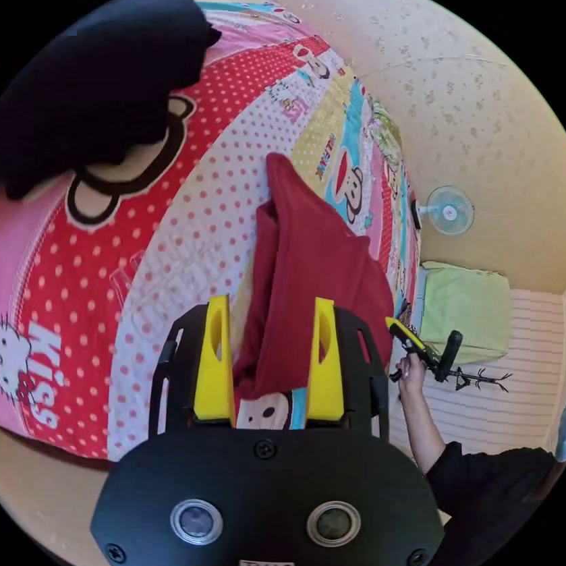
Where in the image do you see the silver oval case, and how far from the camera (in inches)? There isn't a silver oval case in this view.
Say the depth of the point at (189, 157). 7.9 inches
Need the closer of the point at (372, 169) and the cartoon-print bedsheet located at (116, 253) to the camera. the cartoon-print bedsheet located at (116, 253)
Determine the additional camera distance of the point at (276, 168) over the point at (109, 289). 5.5 inches
